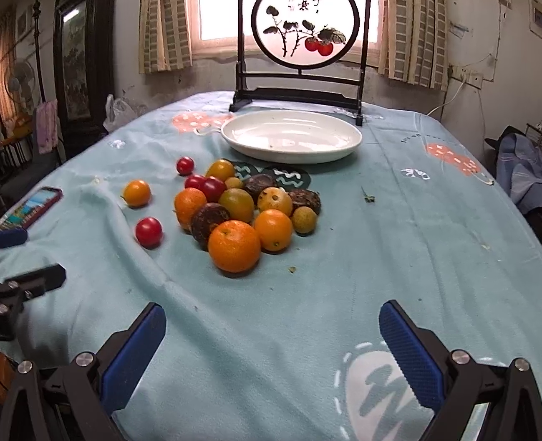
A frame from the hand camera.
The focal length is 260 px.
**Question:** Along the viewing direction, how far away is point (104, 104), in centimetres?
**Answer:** Maybe 132.8 centimetres.

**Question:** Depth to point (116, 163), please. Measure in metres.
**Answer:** Close to 0.419 metres.

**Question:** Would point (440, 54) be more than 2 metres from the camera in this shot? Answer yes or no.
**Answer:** no

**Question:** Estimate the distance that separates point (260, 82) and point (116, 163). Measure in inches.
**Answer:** About 41.4 inches apart.

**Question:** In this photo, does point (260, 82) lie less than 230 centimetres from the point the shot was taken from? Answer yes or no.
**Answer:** yes

